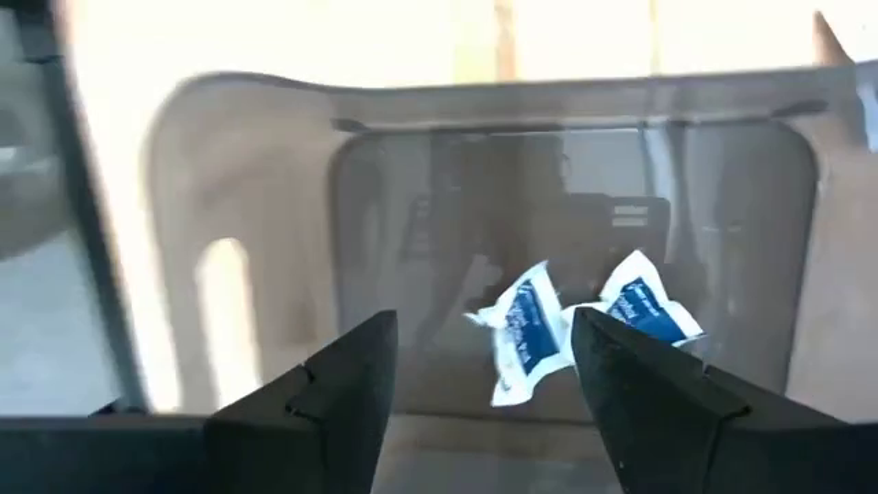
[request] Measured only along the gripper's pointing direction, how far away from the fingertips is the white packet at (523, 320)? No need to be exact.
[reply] The approach-axis offset between the TCP and the white packet at (523, 320) is 4 cm.
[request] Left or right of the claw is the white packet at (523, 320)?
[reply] For alignment with the white packet at (523, 320), the direction of travel is right.
